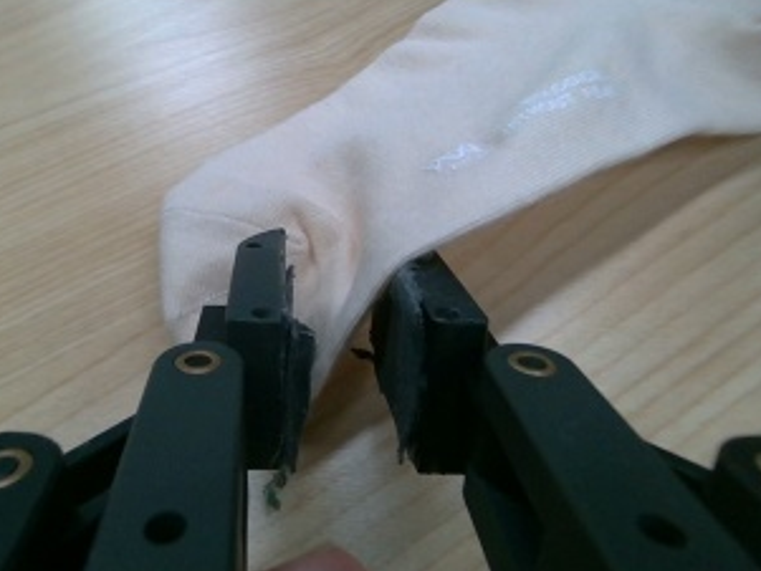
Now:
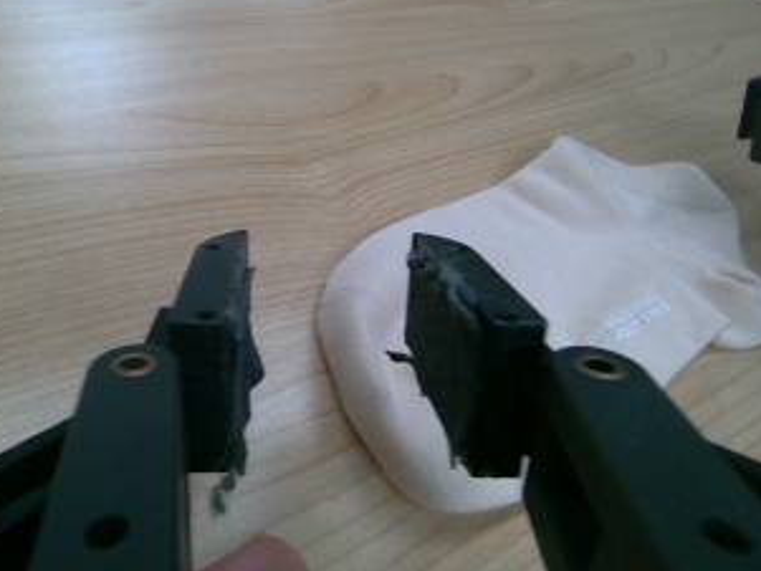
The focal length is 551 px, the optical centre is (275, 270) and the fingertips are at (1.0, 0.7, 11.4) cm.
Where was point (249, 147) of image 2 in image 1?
[269, 36]
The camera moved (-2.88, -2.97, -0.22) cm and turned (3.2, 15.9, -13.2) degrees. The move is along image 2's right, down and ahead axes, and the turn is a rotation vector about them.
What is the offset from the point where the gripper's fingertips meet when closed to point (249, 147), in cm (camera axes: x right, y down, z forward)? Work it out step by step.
Same point in image 1: (269, 36)
Lens distortion: small
Without the rotation = (269, 36) rotated by (-3.2, -15.9, 13.2) degrees = (167, 53)
Shift in y = 53 - 147 = -94 px
Pixels from centre = 53 - 270 = -217 px
Depth = (focal length * move down - pixels from centre * move ahead) / shift = (551 * (-2.97) - (-217) * (-0.22)) / (-94) = (-1636.47 - 47.74) / (-94) = -1684.21 / (-94) = 17.9 cm
Right of the camera = (x - centre x) * depth / focal length = (249 - 275) * 17.9 / 551 = -0.8 cm
Down from the camera = (y - centre y) * depth / focal length = (147 - 270) * 17.9 / 551 = -4.0 cm
From the fingertips = (right, down, depth) - fingertips = (-0.8, -4.0, 17.9) - (1.0, 0.7, 11.4) = (-1.8, -4.7, 6.5) cm
Between the fingers? no
